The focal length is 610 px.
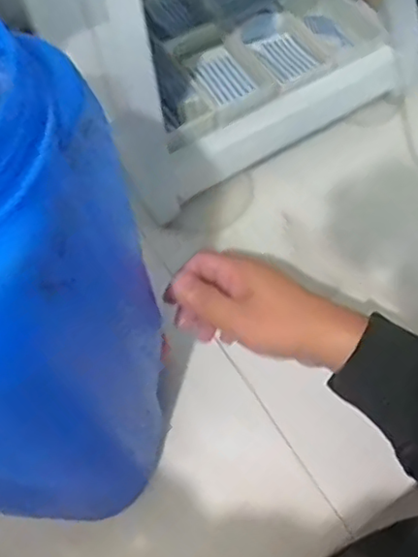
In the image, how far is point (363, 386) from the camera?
45.0 cm

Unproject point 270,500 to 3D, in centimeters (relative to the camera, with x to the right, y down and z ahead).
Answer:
(5.4, 19.2, 54.5)

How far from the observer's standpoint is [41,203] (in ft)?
0.75

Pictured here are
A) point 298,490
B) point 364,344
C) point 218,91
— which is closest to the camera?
point 364,344

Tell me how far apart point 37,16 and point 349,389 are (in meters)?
0.53

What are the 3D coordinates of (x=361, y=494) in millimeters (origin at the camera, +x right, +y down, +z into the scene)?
(128, 179, 516)

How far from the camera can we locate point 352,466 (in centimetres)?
51.8

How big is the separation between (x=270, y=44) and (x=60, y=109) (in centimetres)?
49.2

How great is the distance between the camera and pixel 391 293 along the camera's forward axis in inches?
24.36

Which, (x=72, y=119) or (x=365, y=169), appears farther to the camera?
(x=365, y=169)

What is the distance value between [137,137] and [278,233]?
0.19 metres

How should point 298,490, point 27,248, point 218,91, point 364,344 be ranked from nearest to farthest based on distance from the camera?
point 27,248 < point 364,344 < point 298,490 < point 218,91

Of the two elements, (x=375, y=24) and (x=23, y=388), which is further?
(x=375, y=24)

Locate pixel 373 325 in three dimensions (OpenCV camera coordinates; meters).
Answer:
(0.123, 0.035, 0.447)

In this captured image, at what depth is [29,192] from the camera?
22.3 centimetres

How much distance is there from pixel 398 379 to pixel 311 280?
205 millimetres

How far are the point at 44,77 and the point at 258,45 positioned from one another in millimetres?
487

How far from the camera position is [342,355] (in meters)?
0.44

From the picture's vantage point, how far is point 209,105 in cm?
62.2

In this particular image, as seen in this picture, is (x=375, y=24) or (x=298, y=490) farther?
(x=375, y=24)

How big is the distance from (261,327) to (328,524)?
7.73 inches

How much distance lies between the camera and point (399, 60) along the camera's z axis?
676mm

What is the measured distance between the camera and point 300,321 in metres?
0.45
